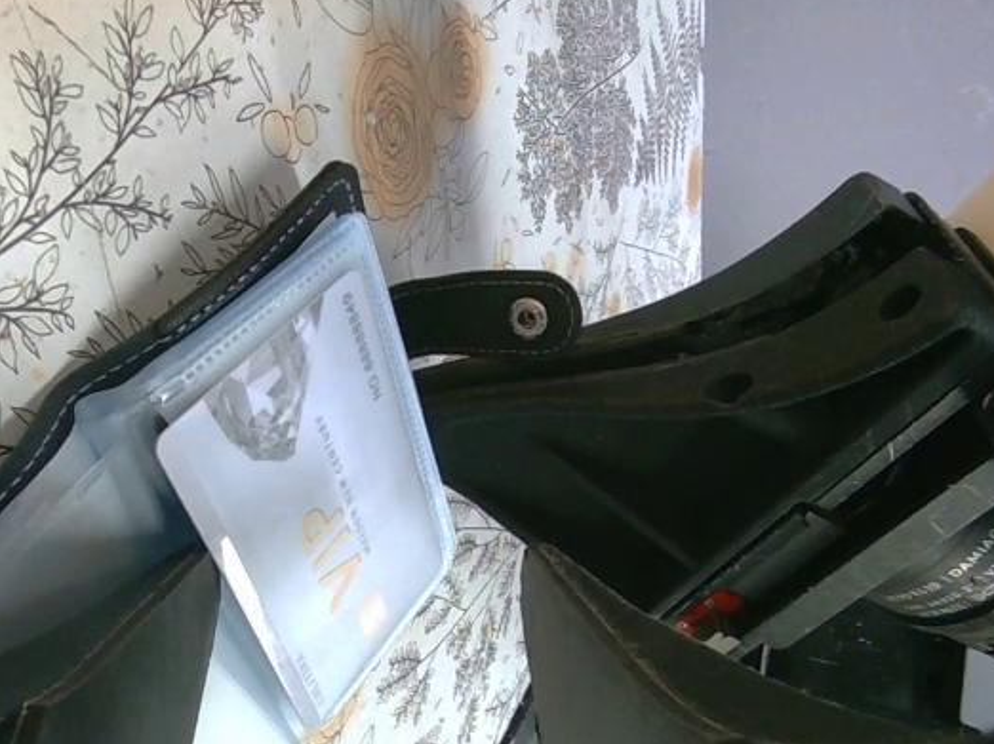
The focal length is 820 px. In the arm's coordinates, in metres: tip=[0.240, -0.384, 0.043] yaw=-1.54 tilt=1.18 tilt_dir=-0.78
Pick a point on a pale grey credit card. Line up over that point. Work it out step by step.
Pale grey credit card: pixel (303, 480)
Spot straight below the gripper: (296, 541)
Gap right in the image ~ 0.000 m
Gap up in the image ~ 0.013 m
Image right, in the arm's axes = (cos(yaw), sin(yaw)) = (cos(-1.54), sin(-1.54)) = (0.031, -1.000)
Image up, in the arm's axes = (-sin(yaw), cos(yaw)) = (1.000, 0.031)
Move = gap right * image right + gap up * image up = 0.000 * (0.031, -1.000) + 0.013 * (1.000, 0.031) = (0.013, 0.000) m
Target = tip + move = (0.240, -0.384) + (0.013, 0.000) = (0.253, -0.384) m
Length of the move = sqrt(0.013**2 + 0.000**2) = 0.013 m
Lined up to begin with (within 0.02 m)? 0.013 < 0.02, so yes
